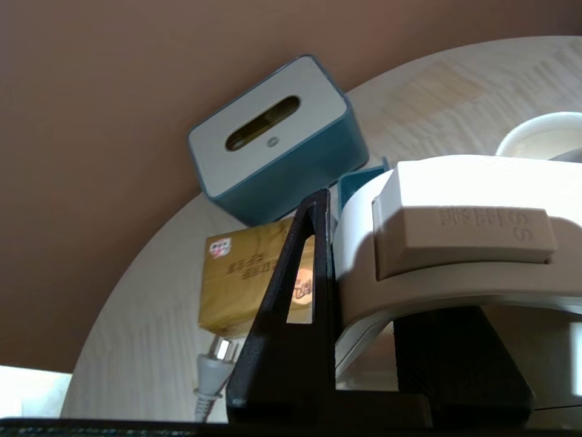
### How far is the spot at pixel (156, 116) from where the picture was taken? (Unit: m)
Approximately 0.44 m

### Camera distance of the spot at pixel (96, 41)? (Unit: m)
Approximately 0.37 m

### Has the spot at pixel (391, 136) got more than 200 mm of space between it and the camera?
Yes

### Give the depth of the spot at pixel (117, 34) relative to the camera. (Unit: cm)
Approximately 37 cm

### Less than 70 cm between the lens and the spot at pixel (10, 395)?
No

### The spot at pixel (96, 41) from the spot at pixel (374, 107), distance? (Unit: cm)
Approximately 30 cm

